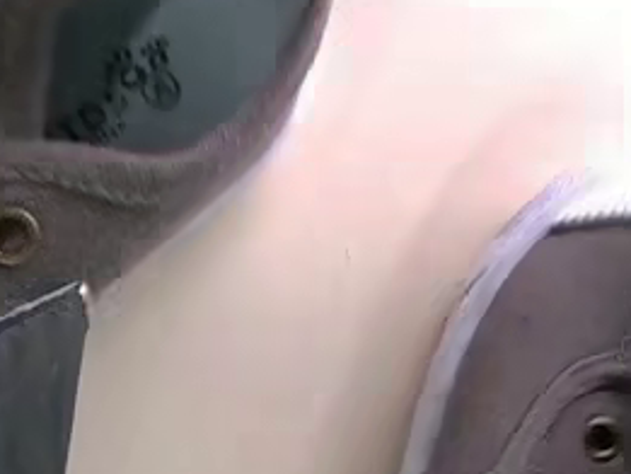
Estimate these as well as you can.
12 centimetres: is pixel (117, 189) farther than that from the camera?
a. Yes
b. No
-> a
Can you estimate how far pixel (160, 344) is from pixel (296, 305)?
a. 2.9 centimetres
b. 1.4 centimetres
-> a
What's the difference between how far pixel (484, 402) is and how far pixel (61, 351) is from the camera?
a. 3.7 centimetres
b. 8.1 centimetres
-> b
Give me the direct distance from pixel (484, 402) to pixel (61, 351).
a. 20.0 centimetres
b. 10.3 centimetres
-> b
